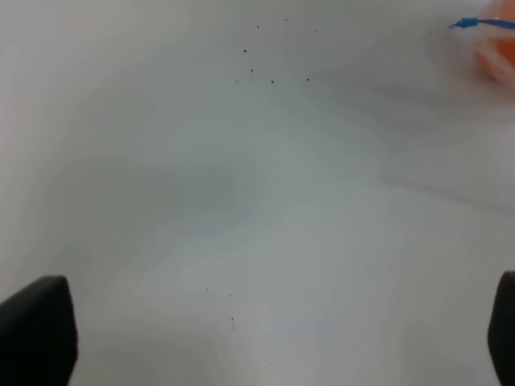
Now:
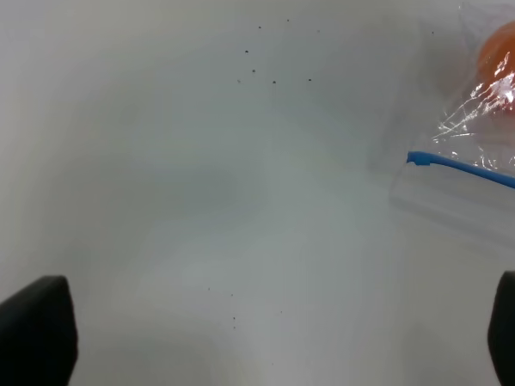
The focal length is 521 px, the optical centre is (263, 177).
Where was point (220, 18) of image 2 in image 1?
[219, 18]
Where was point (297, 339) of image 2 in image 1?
[296, 339]
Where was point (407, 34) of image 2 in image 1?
[407, 34]
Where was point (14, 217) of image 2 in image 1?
[12, 217]
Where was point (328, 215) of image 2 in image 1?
[328, 215]
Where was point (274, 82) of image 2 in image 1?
[273, 81]
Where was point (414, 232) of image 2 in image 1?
[414, 232]
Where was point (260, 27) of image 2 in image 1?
[259, 27]
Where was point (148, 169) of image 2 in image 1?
[147, 169]
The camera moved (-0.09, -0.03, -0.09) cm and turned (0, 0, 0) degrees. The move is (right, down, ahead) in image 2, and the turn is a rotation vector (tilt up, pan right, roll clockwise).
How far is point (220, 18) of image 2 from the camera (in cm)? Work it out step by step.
Match in image 1: (219, 18)
Lens distortion: small
Without the rotation = (219, 18) rotated by (0, 0, 0) degrees = (219, 18)
Disparity in x = 219 - 220 = -1 px, too small to triangulate
Estimated depth ≈ 49.2 cm
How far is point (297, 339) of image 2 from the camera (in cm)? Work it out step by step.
Match in image 1: (296, 339)
Lens distortion: small
Without the rotation = (296, 339) rotated by (0, 0, 0) degrees = (296, 339)
Disparity in x = 296 - 297 = -1 px, too small to triangulate
Estimated depth ≈ 38.4 cm
